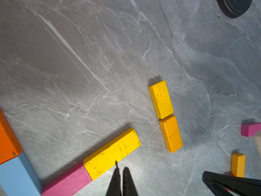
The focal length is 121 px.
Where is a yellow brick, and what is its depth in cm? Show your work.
Pixel: (112, 153)
Edges: (87, 171), (136, 134)
Span in the image = √((136 - 87)² + (171 - 134)²) = 61 px
Actual span ≈ 9.1 cm
Distance from the camera = focal length · actual span / span in the image = 121 · 9.1 / 61 = 18.1 cm
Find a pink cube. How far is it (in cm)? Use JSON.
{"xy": [250, 128], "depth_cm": 31.6}
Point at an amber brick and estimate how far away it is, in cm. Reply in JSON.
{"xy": [171, 133], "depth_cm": 22.6}
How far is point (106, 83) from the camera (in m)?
0.194
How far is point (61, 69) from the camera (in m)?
0.170
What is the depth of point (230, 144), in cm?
31.2
